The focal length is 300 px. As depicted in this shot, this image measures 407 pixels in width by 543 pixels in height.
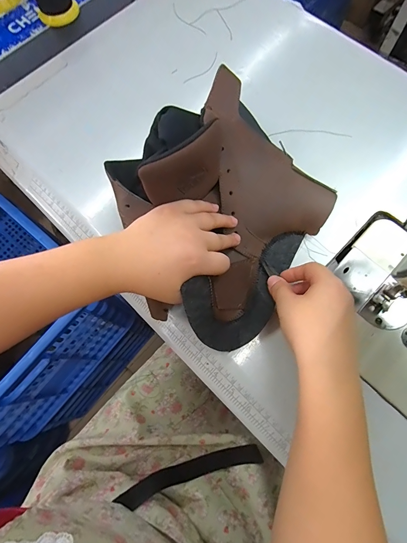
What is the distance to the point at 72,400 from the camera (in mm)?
783

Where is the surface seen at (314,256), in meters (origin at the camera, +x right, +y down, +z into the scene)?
(0.136, -0.019, 0.369)

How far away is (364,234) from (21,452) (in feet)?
2.891

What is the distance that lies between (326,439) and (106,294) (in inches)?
8.57

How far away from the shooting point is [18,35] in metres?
0.455

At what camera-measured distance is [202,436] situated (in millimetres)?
440

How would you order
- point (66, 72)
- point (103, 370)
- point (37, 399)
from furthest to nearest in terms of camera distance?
point (103, 370) > point (37, 399) > point (66, 72)

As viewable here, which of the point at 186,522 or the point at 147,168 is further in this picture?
the point at 186,522

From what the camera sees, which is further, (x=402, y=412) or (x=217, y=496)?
(x=217, y=496)

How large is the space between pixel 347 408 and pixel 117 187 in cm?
29.3

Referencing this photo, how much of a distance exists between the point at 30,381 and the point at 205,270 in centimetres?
44.3

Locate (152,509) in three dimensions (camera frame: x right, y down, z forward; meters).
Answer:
(-0.064, 0.299, 0.378)

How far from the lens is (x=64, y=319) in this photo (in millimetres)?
491

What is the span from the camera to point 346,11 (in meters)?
1.261

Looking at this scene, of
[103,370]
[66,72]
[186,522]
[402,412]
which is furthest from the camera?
[103,370]

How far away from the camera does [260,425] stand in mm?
329

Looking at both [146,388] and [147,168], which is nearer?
[147,168]

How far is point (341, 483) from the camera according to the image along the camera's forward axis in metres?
0.211

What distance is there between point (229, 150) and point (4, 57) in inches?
15.24

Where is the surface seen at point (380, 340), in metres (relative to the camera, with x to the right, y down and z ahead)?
(0.198, 0.077, 0.337)

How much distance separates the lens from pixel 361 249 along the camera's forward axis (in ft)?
1.216

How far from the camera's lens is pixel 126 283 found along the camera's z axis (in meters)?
0.278

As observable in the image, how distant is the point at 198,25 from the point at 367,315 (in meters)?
0.500
